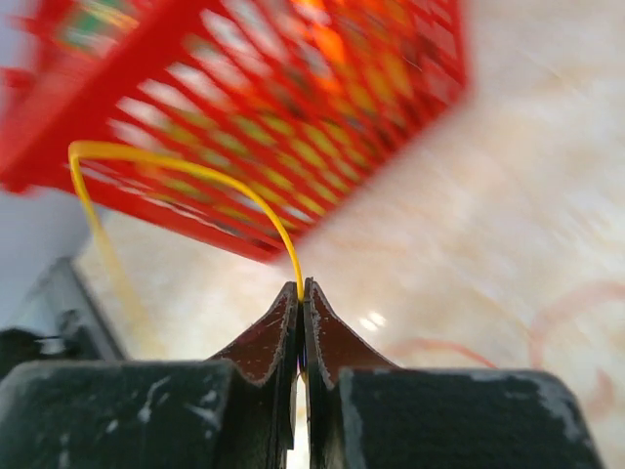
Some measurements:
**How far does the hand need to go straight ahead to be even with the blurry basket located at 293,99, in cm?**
15.7 centimeters

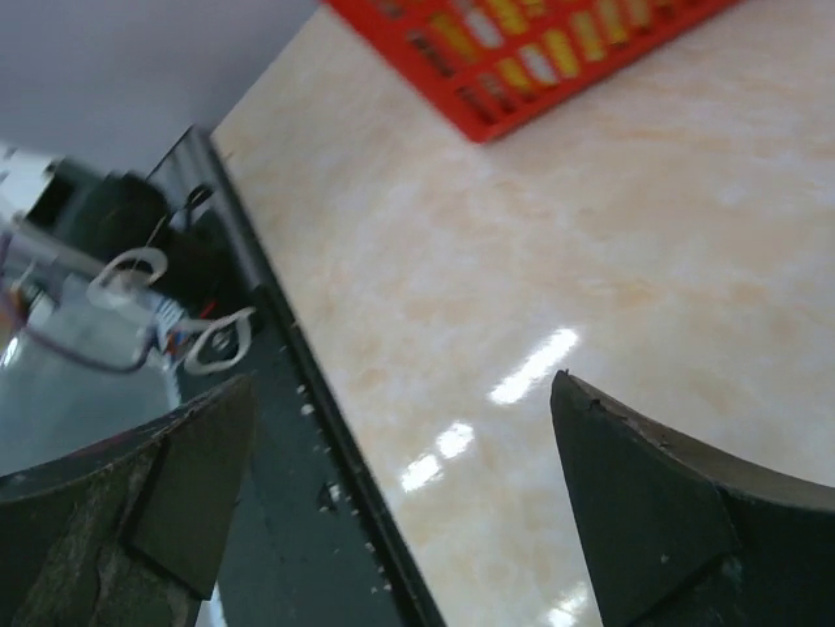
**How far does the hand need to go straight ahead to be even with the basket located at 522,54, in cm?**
22.0 centimeters

